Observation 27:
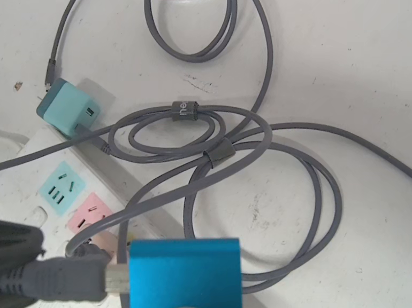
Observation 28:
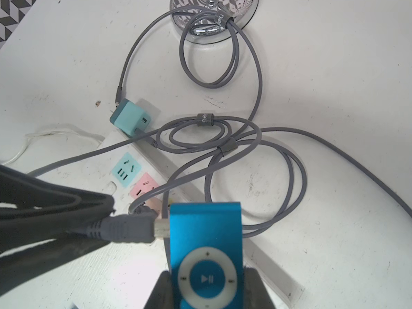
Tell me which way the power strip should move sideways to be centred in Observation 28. Right.
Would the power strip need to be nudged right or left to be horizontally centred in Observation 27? Right.
